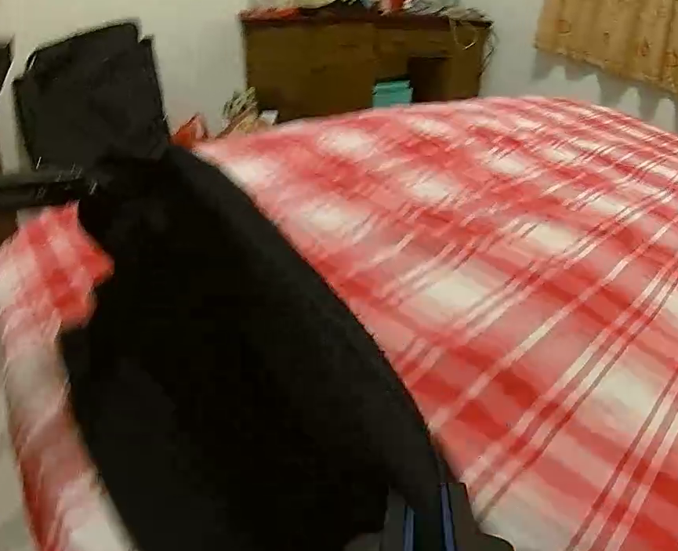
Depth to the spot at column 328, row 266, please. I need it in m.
Depth: 0.447 meters.
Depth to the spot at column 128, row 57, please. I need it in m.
Depth: 1.690 meters.
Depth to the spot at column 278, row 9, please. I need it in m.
Depth: 1.944 meters.
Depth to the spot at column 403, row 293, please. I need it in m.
Depth: 0.410 meters.
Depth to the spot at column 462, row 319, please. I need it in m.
Depth: 0.376 meters.
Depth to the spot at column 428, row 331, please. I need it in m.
Depth: 0.364 meters.
